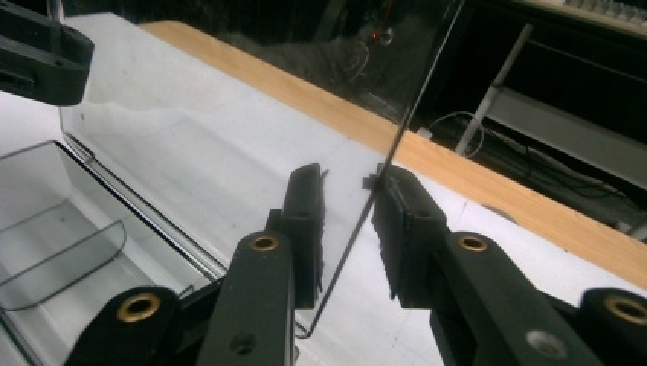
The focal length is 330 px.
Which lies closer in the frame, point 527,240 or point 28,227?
point 28,227

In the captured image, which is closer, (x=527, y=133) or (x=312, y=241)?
(x=312, y=241)

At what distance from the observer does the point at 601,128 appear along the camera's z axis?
48.16 inches

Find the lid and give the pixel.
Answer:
[229, 138]

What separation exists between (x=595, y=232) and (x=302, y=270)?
34.9cm

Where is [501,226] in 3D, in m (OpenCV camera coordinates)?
(0.142, 0.035, 0.263)

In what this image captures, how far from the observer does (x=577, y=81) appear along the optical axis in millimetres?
1193

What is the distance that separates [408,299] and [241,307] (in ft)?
0.139

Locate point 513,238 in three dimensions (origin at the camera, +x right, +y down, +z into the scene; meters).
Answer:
(0.147, 0.043, 0.255)

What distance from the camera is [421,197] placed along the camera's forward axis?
0.270 ft

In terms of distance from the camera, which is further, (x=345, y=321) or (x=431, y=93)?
(x=431, y=93)

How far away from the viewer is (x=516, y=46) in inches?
48.18

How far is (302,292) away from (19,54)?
0.537 feet

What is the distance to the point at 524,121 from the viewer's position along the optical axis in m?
1.360

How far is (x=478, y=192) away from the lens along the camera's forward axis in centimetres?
32.4

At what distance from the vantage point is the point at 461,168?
350mm

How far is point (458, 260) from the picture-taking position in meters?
0.064

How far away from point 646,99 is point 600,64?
18.7 centimetres
